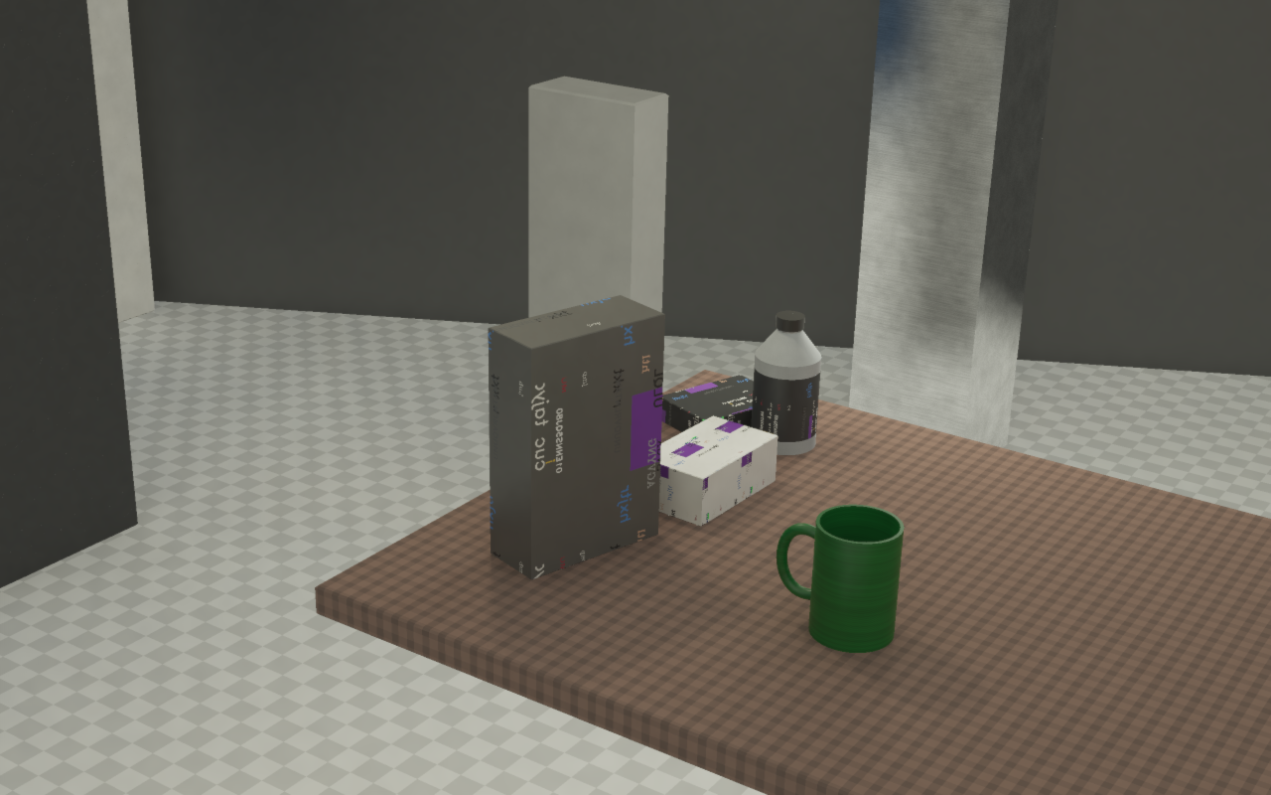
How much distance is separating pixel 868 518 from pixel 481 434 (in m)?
2.61

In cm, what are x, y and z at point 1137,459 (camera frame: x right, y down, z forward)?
(115.9, 14.3, 399.2)

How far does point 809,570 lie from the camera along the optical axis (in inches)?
62.62

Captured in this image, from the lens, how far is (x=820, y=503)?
1722mm

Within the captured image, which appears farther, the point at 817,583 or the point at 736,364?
the point at 736,364

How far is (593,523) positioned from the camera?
1589 mm

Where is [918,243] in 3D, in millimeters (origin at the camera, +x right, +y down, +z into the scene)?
(608, -329, 3711)

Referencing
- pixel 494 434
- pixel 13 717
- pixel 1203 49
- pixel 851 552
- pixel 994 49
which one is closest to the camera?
pixel 851 552

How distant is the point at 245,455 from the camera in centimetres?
390.0

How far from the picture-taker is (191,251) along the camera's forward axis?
476.4cm

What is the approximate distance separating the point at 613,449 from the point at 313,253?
328.7 centimetres

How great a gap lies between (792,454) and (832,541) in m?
0.40

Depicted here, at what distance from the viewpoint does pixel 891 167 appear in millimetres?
3692

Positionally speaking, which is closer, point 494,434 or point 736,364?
point 494,434

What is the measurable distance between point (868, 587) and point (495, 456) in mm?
358

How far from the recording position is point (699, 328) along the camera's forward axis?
465.3cm

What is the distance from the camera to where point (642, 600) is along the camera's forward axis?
1532 mm
